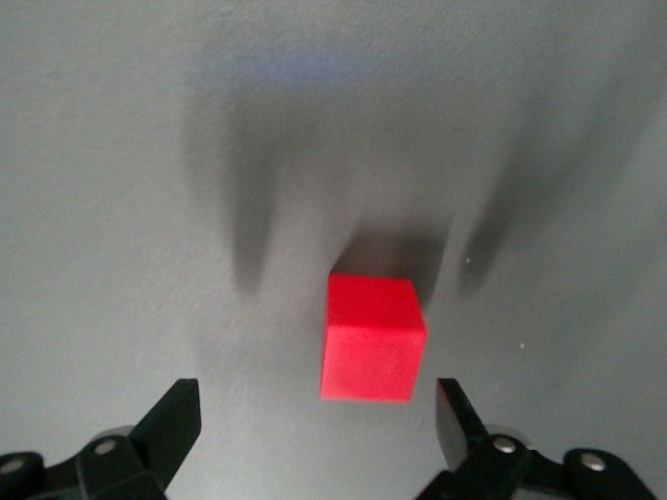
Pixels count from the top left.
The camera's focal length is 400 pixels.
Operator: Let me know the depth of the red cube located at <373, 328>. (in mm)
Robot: Depth: 140 millimeters.
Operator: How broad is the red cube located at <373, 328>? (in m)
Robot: 0.04 meters or so.
